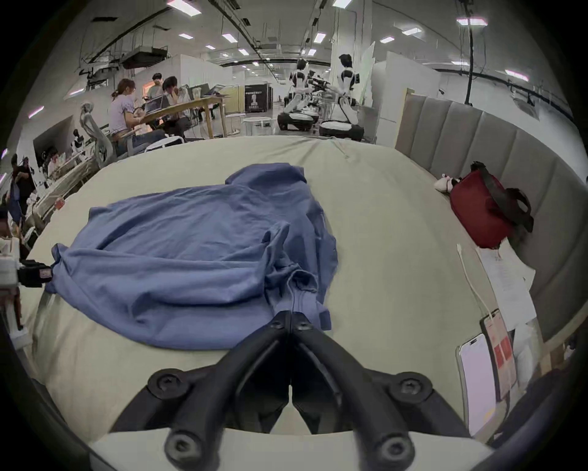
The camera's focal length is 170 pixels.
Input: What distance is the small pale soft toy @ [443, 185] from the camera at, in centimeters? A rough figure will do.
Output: 42 centimeters.
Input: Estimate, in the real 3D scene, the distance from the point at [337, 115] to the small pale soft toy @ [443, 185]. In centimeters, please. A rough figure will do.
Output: 306 centimeters.
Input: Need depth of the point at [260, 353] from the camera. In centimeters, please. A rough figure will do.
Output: 7 centimeters.
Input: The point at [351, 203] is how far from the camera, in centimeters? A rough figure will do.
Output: 34 centimeters.
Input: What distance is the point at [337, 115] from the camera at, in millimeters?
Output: 2672 millimeters.
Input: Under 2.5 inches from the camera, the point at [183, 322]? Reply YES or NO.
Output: NO.
